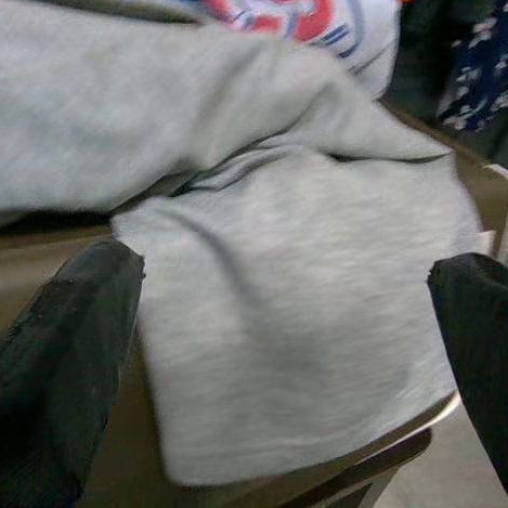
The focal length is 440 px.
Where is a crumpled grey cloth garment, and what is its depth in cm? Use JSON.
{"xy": [283, 315], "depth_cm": 18.8}
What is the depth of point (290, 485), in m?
0.272
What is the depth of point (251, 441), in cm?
19.9
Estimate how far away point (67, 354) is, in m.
0.063
